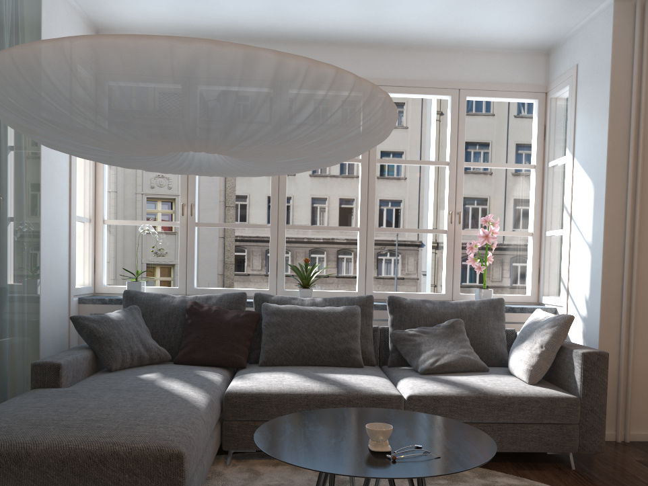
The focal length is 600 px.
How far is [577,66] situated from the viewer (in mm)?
4257

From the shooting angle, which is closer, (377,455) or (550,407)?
(377,455)

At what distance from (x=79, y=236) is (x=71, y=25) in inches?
1232

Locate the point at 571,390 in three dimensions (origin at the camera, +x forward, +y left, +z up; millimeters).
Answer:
(3231, -1373, -820)

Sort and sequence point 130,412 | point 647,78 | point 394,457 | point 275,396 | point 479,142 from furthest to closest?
point 479,142, point 647,78, point 275,396, point 130,412, point 394,457

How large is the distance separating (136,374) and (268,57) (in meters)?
2.26

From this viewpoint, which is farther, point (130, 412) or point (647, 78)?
point (647, 78)

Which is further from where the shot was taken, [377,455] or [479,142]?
[479,142]

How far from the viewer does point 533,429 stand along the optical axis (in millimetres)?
3104

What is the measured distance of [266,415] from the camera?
9.96ft

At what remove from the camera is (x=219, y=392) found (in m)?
3.10

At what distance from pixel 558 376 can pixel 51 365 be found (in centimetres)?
277

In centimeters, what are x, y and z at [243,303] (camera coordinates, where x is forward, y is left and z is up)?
(399, 54, -41)

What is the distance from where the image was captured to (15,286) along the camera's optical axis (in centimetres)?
326

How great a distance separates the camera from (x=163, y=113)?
5.66 feet

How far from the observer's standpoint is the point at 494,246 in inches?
176

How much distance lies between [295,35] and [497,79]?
1.59 meters

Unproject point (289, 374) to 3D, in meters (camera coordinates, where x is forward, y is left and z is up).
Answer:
(3.41, 0.20, -0.76)

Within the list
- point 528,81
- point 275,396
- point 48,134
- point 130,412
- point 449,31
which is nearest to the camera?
point 48,134

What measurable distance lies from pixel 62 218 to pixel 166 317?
3.08 ft

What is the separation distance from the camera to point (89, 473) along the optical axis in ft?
6.65

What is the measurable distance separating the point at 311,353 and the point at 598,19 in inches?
113

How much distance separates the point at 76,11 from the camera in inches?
166
